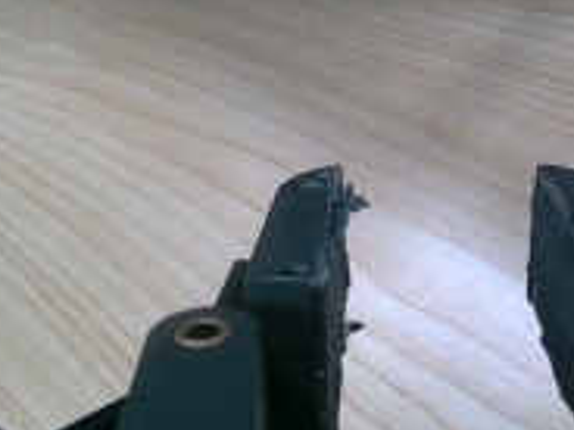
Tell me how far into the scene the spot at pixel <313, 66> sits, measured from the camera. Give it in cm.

Approx. 22.7 centimetres

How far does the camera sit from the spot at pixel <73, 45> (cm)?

Approx. 28.8 centimetres

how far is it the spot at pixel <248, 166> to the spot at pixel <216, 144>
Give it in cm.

Approx. 1.7 centimetres

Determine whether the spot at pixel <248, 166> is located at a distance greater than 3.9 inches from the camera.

Yep

